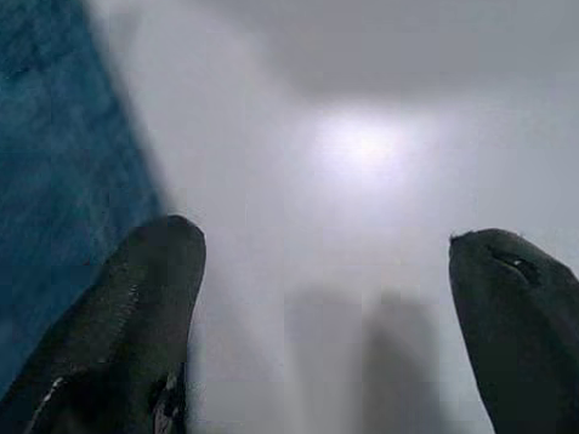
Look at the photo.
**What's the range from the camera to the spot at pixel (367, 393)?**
0.128 meters

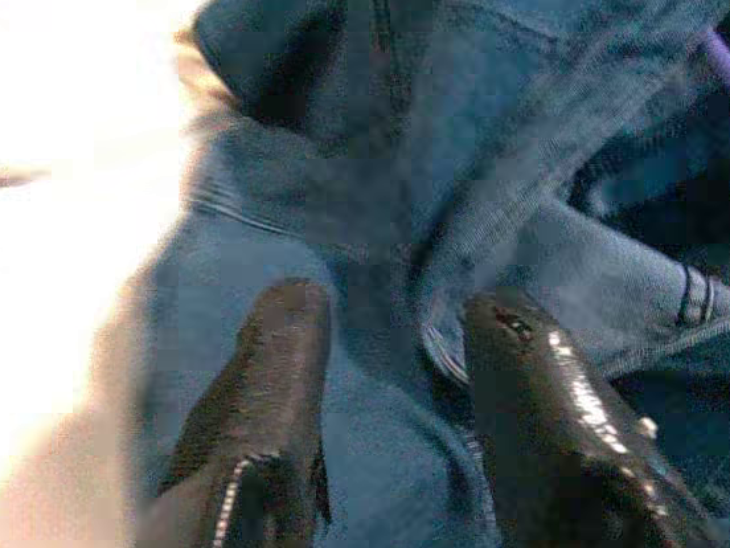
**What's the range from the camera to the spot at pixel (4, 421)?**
0.135 meters

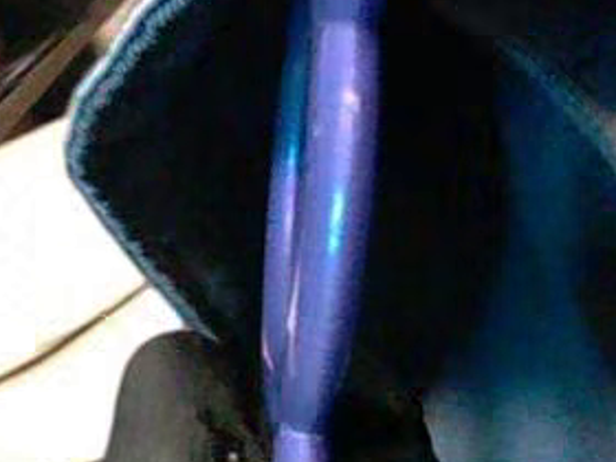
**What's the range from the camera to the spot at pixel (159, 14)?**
0.067 meters

